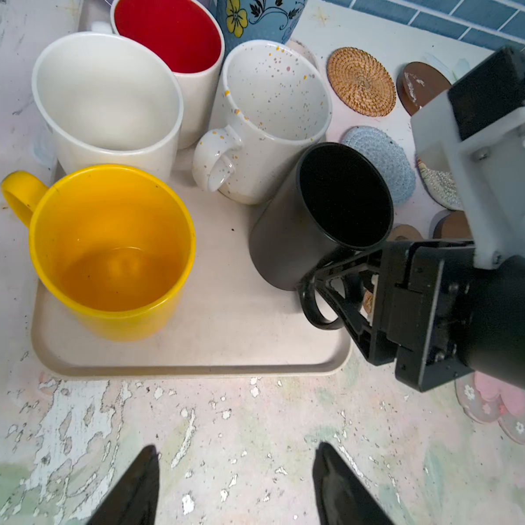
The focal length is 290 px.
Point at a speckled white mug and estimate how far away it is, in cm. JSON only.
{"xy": [271, 112], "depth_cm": 28.4}
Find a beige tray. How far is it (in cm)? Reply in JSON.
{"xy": [239, 329], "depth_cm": 26.6}
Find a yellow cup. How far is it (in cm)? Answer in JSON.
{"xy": [107, 210], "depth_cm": 19.3}
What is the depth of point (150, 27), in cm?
25.0
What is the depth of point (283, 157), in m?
0.224
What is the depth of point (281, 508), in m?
0.239
